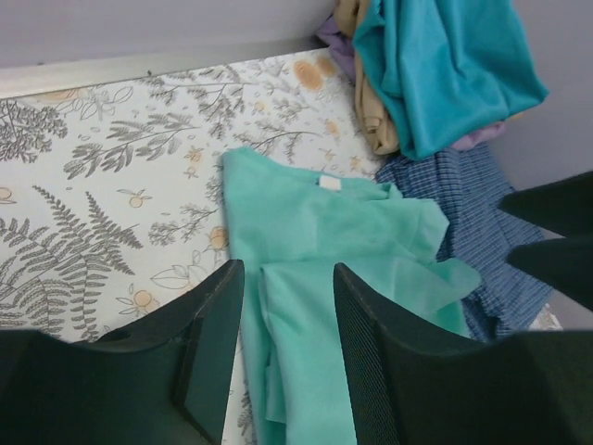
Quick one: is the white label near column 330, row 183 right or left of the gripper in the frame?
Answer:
Right.
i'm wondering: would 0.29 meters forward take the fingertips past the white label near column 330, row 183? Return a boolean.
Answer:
True
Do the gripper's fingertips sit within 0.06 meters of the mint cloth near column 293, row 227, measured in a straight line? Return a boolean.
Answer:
False
